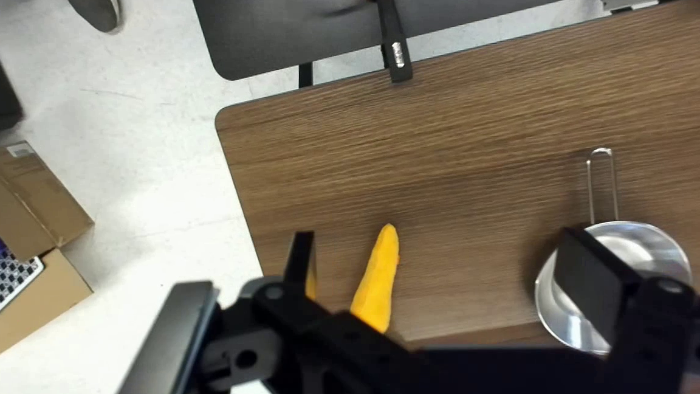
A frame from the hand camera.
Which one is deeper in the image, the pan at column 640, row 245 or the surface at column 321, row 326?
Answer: the pan at column 640, row 245
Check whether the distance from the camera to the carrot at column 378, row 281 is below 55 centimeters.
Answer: yes
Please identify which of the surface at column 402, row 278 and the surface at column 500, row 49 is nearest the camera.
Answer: the surface at column 500, row 49
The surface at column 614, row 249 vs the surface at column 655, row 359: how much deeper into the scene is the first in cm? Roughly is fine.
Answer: roughly 33 centimeters
